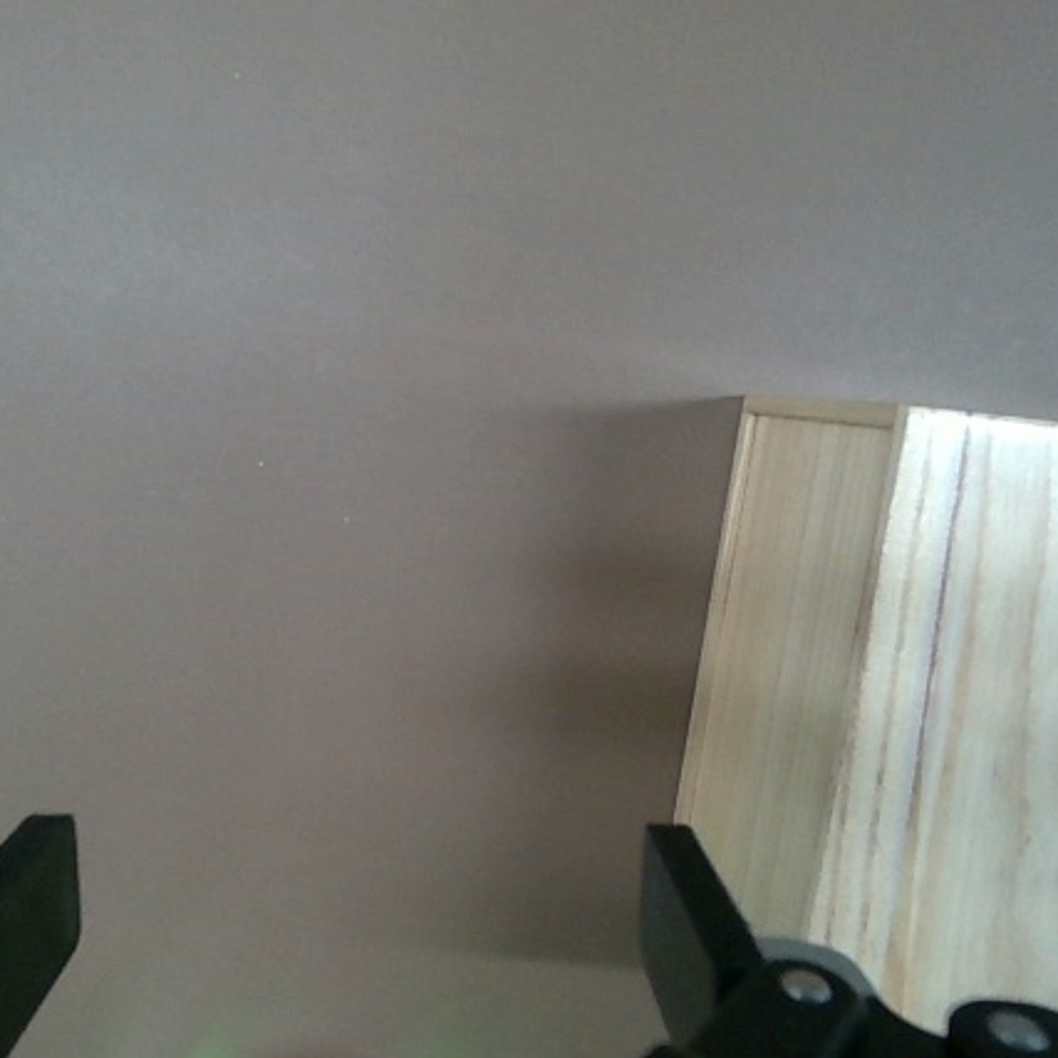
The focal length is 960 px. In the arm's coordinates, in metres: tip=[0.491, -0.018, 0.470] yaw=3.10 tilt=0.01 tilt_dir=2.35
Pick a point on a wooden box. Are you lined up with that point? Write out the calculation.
Wooden box: at (1009, 704)
Going straight down, the gripper lands at: (400, 542)
Gap right in the image ≈ 0.281 m
Gap up in the image ≈ -0.054 m
Image right, in the arm's axes = (cos(yaw), sin(yaw)) = (cos(3.10), sin(3.10)) = (-0.999, 0.042)
Image up, in the arm's axes = (-sin(yaw), cos(yaw)) = (-0.042, -0.999)
Move = gap right × image right + gap up × image up = 0.281 × (-0.999, 0.042) + (-0.054) × (-0.042, -0.999) = (-0.278, 0.066) m
Target = tip + move = (0.491, -0.018) + (-0.278, 0.066) = (0.213, 0.048) m
Length of the move = √((-0.278)² + 0.066²) = 0.286 m
Lined up (within 0.02 m)? 0.286 ≥ 0.02, so no
